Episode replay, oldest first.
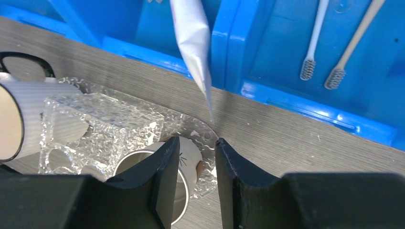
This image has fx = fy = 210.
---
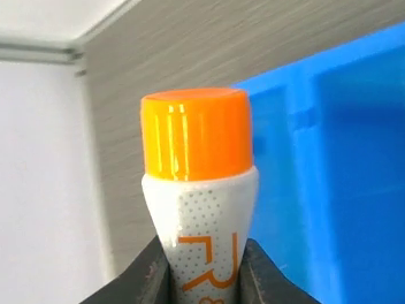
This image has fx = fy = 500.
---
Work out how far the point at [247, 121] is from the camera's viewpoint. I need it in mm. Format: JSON {"value_mm": 117}
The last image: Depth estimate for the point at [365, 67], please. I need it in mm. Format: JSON {"value_mm": 291}
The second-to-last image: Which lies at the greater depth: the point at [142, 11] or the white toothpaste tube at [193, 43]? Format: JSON {"value": "point at [142, 11]"}
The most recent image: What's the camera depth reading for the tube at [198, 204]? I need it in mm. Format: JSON {"value_mm": 114}
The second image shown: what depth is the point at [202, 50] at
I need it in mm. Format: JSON {"value_mm": 558}
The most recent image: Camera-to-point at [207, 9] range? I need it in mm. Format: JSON {"value_mm": 550}
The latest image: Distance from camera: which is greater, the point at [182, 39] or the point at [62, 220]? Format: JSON {"value": "point at [62, 220]"}
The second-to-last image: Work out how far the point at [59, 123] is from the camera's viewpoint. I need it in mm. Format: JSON {"value_mm": 212}
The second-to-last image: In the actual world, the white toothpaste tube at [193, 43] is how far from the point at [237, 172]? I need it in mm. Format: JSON {"value_mm": 121}
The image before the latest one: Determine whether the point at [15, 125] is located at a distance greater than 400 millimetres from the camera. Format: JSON {"value": false}
